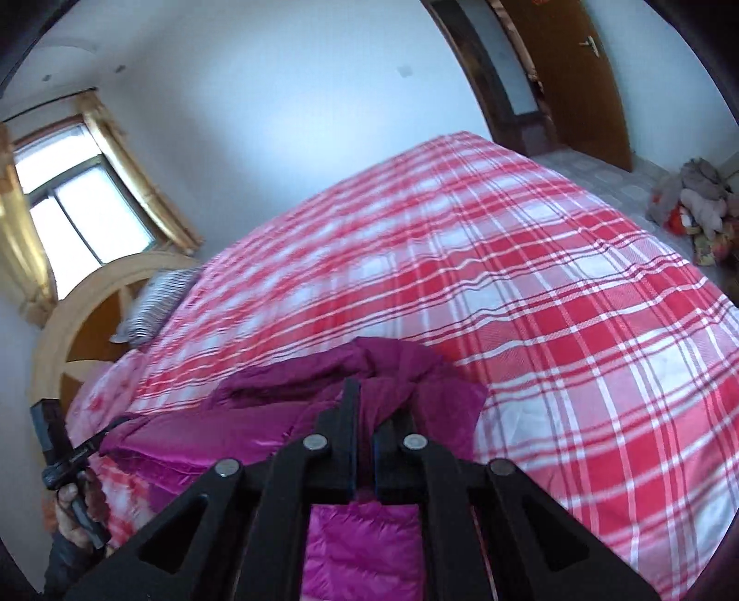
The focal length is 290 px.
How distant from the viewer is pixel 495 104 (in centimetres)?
254.4

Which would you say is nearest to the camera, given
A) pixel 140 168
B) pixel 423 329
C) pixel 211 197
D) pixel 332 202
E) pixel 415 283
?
pixel 423 329

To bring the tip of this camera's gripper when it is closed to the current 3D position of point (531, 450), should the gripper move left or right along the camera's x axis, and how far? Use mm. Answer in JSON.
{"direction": "right", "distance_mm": 139}

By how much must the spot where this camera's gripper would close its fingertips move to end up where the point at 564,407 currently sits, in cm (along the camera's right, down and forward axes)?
(17.6, 4.5, 6.1)

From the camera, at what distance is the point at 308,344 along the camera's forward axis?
17.80 inches

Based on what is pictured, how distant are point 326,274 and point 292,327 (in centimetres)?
14.2

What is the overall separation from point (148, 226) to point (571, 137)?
3517 mm

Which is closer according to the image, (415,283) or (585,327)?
(585,327)

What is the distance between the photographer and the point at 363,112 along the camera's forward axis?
1.747 m

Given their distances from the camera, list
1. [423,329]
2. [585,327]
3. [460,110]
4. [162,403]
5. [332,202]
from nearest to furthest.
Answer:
[585,327] → [423,329] → [162,403] → [332,202] → [460,110]

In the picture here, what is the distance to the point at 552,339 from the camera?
0.240m

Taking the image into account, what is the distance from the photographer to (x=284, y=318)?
55.3 centimetres

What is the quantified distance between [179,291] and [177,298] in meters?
0.053

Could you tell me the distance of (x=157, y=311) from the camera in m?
1.158

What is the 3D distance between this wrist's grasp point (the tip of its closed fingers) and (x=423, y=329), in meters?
0.236

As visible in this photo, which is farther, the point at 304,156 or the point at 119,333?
the point at 304,156

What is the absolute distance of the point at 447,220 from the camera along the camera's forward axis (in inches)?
20.23

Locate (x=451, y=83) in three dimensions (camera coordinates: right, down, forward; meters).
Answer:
(0.683, -1.761, 1.535)

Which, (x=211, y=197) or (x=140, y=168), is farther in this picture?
(x=211, y=197)

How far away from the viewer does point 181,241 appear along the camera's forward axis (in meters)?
1.707

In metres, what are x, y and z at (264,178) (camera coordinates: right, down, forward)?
(-0.811, -1.147, 2.082)

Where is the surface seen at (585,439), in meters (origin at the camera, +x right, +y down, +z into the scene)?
(0.183, 0.102, 0.160)

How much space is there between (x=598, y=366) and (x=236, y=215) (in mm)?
2684

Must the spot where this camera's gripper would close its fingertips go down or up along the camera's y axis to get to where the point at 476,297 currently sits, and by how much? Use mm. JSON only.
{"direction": "up", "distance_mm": 58}

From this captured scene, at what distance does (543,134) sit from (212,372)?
11.964 ft

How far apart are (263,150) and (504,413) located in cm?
240.9

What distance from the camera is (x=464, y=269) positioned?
1.266 ft
